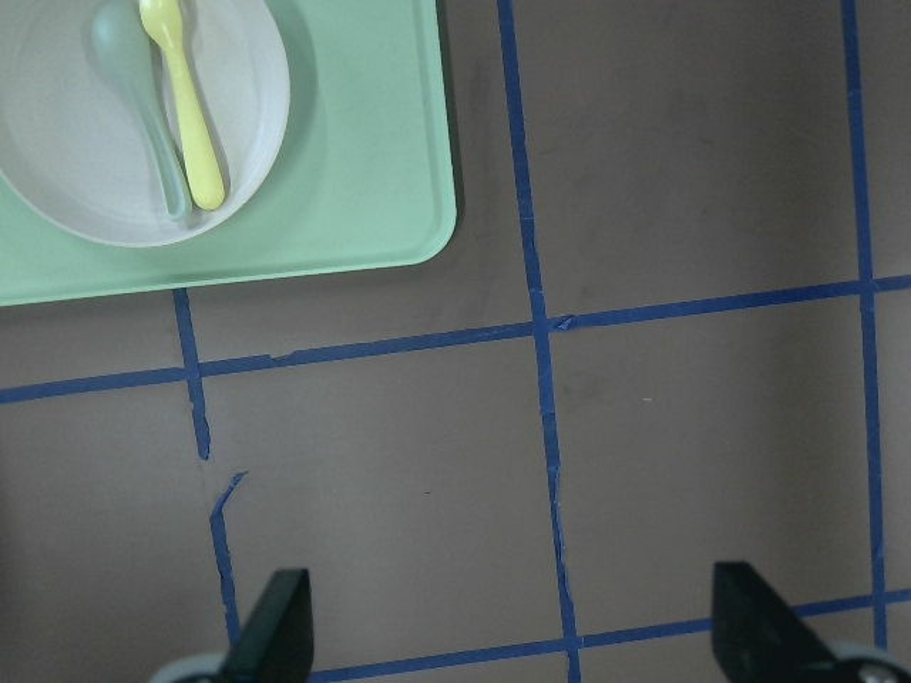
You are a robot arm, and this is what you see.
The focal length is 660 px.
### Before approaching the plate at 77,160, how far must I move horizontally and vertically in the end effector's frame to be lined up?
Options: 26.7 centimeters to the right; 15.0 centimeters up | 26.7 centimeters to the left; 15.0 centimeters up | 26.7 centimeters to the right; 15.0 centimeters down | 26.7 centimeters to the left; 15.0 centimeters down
26.7 centimeters to the left; 15.0 centimeters up

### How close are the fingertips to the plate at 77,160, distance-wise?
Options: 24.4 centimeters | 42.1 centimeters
42.1 centimeters

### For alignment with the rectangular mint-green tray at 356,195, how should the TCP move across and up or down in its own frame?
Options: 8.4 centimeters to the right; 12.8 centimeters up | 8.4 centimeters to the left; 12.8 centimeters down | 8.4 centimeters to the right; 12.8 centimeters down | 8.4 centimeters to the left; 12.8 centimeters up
8.4 centimeters to the left; 12.8 centimeters up

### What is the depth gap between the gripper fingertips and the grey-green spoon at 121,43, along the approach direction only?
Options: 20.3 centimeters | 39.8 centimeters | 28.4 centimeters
28.4 centimeters

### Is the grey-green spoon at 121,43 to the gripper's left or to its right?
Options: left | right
left

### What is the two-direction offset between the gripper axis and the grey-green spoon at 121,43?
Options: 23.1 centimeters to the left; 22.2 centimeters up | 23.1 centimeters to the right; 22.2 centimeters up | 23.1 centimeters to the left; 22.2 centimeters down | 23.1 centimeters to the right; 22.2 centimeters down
23.1 centimeters to the left; 22.2 centimeters up

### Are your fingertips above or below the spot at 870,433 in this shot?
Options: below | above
below

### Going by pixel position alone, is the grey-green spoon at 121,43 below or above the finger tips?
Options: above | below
above

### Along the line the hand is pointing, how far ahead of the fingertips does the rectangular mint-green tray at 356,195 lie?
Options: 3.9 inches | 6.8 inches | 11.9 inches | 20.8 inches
11.9 inches

